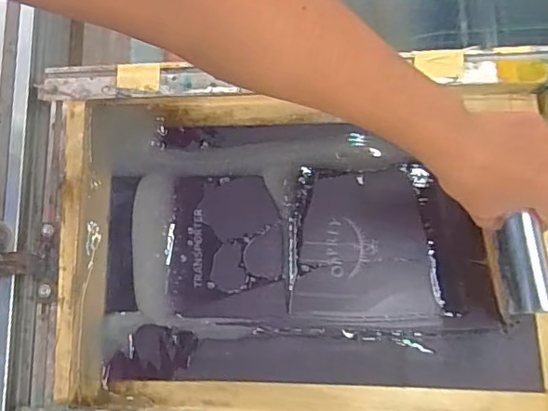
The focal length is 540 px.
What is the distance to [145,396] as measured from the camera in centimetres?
51.8

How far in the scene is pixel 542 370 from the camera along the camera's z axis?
53.0 centimetres

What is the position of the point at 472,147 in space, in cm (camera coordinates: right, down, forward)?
(13.7, -4.1, 41.0)

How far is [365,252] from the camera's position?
55.6 centimetres

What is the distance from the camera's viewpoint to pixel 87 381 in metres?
0.513

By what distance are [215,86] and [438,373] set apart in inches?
14.04

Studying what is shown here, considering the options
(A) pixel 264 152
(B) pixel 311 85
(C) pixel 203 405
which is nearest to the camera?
(B) pixel 311 85

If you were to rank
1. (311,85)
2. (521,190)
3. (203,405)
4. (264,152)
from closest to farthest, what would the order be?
1. (311,85)
2. (521,190)
3. (203,405)
4. (264,152)

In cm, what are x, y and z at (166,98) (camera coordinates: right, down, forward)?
(-11.9, -11.7, 57.5)

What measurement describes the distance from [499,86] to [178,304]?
384 mm

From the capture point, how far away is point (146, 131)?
0.573 meters

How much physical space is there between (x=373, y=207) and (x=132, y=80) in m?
0.285

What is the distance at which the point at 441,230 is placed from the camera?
55.8cm

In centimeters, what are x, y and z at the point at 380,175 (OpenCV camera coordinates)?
(10.4, -3.0, 57.0)

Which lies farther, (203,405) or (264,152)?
(264,152)

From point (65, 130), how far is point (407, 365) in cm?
41.8

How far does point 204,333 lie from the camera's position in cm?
53.4

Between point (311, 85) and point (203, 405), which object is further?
point (203, 405)

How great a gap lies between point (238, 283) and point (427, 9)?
35.8 cm

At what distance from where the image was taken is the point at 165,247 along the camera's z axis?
553mm

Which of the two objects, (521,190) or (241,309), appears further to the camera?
(241,309)

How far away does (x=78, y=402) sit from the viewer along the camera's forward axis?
503 mm

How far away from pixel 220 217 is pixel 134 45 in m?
0.232
